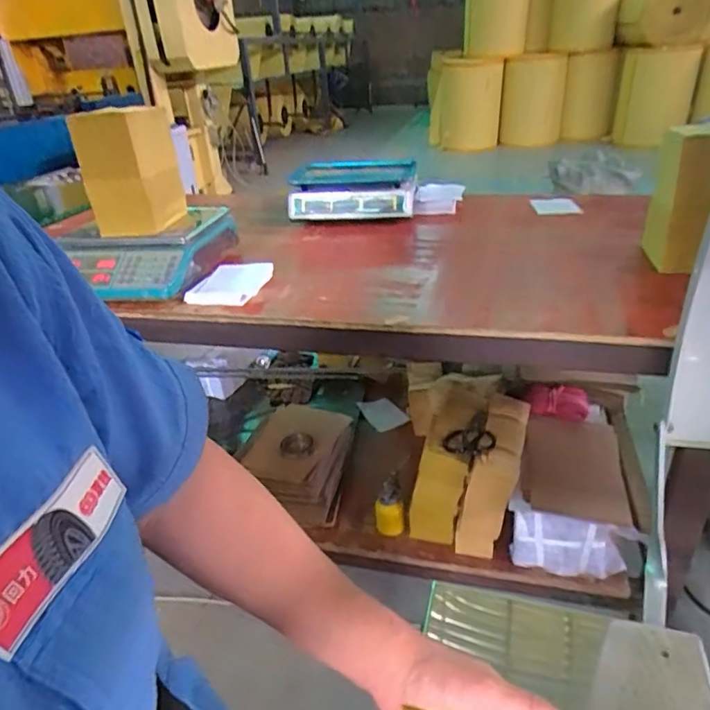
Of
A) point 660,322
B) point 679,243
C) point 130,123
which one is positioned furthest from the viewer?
point 679,243

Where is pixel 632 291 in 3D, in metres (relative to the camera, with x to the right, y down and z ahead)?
(0.467, -0.107, 0.896)

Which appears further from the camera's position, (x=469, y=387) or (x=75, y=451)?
(x=469, y=387)

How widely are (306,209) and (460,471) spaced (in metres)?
0.71

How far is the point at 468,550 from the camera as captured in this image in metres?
1.07

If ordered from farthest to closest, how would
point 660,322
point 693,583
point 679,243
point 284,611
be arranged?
point 693,583 > point 679,243 > point 660,322 > point 284,611

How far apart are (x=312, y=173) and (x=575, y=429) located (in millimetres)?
883

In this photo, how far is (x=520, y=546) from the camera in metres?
1.01

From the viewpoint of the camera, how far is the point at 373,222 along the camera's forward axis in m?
1.26

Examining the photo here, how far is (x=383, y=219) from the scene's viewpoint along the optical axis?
1259 millimetres

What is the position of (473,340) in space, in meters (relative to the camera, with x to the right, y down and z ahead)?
(0.178, -0.022, 0.794)

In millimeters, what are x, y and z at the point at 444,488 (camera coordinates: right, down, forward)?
(175, 262, 1044)

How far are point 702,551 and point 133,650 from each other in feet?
5.46

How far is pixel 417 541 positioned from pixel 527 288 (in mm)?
553

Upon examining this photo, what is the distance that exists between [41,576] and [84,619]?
0.075ft

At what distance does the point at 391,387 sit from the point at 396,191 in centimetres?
58.2

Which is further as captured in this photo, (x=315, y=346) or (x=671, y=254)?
(x=671, y=254)

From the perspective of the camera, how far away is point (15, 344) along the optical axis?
201 mm

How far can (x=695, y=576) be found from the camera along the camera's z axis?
147.6cm

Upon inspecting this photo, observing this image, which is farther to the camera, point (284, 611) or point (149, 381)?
point (284, 611)

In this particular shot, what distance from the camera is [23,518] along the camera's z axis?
188mm

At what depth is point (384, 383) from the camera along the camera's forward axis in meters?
1.56

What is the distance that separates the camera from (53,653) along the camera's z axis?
7.19 inches
